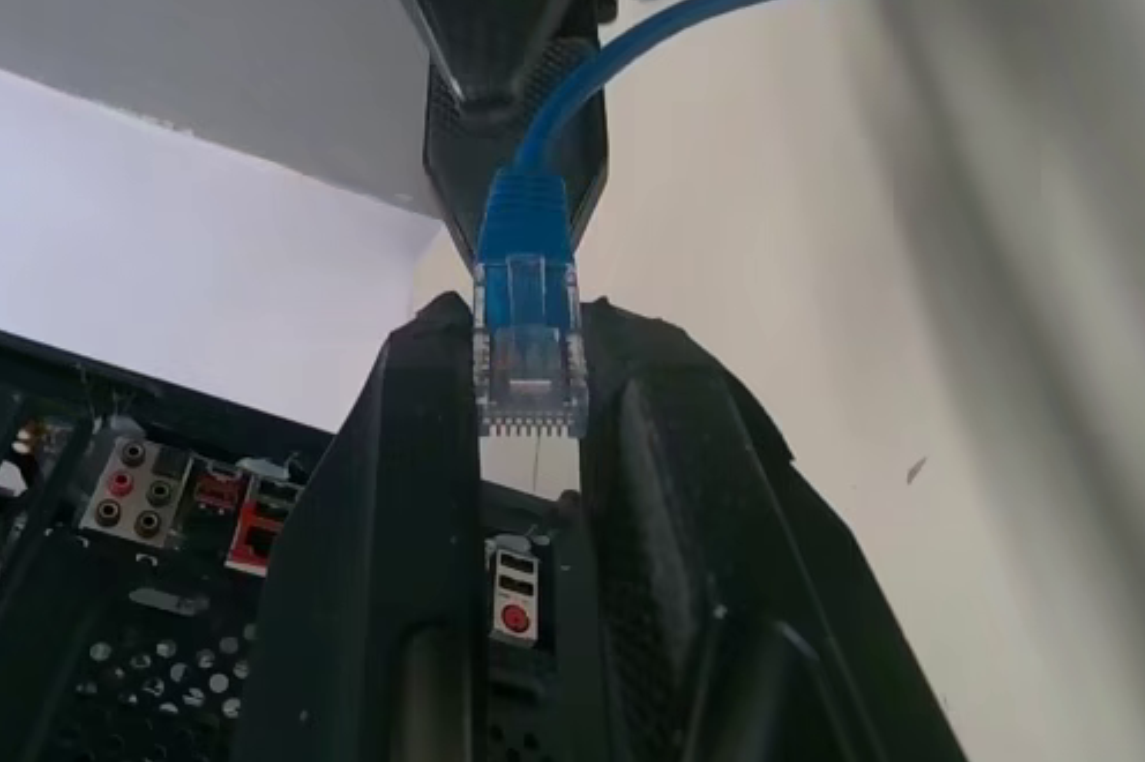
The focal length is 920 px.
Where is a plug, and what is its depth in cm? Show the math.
Location: (529, 365)
Edges: (474, 303), (578, 303)
Size in the image = 578 - 474 = 104 px
True size ≈ 1.0 cm
Distance = focal length · true size / size in the image = 920 · 1.0 / 104 = 8.8 cm
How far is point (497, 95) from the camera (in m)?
0.090
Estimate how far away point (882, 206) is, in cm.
23.2
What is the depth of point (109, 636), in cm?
22.6
